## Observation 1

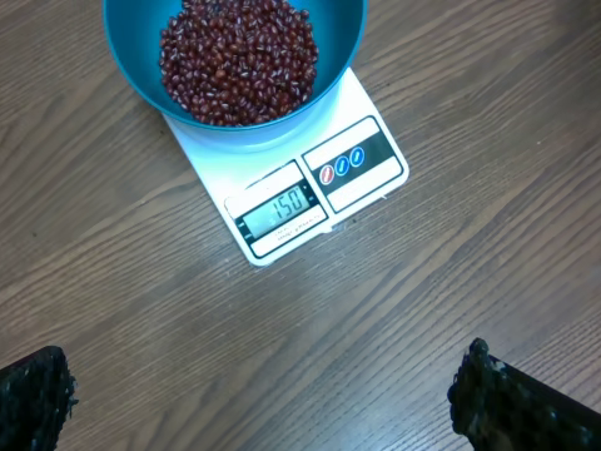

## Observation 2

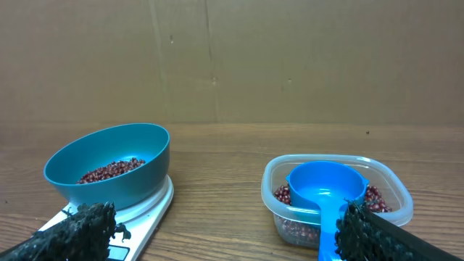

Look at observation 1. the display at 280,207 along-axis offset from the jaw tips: 235 mm
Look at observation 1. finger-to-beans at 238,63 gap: 252 mm
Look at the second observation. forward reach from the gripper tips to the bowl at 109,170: 241 mm
